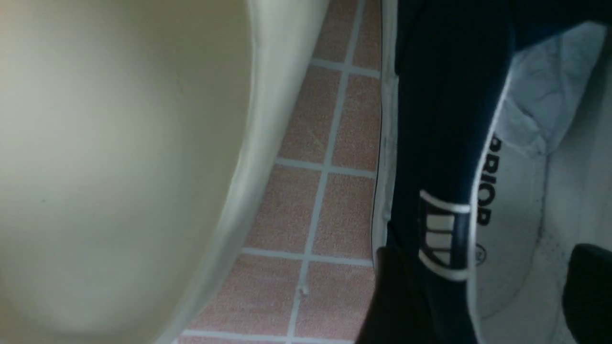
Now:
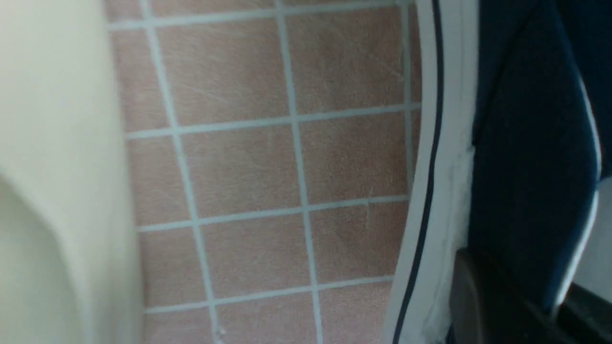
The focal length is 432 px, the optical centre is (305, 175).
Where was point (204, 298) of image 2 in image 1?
[301, 246]
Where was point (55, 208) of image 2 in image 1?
[264, 98]
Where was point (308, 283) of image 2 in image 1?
hidden
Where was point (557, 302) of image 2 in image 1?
on the gripper
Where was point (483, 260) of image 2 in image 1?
on the gripper
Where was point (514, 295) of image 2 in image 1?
on the gripper
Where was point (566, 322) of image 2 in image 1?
on the gripper
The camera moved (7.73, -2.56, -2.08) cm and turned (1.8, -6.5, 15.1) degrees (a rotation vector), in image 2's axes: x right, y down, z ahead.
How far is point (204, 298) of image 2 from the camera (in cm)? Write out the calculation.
Same point in image 1: (301, 246)
Lens distortion: small
Without the rotation = (301, 246) rotated by (-1.8, 6.5, -15.1) degrees = (370, 253)
Disparity in x = 370 − 204 = 166 px
Pixels from centre = 370 − 305 = 65 px
Depth = (focal length × move right − pixels from centre × move ahead) ÷ disparity = (432 × 7.73 − 65 × (-2.08)) ÷ 166 = (3339.36 − (-135.2)) ÷ 166 = 3474.56 ÷ 166 = 20.9 cm
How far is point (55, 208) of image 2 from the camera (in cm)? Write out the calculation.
Same point in image 1: (264, 98)
Lens distortion: small
Without the rotation = (264, 98) rotated by (-1.8, 6.5, -15.1) degrees = (296, 119)
Disparity in x = 296 − 55 = 241 px
Pixels from centre = 296 − 305 = -9 px
Depth = (focal length × move right − pixels from centre × move ahead) ÷ disparity = (432 × 7.73 − (-9) × (-2.08)) ÷ 241 = (3339.36 − 18.72) ÷ 241 = 3320.64 ÷ 241 = 13.8 cm
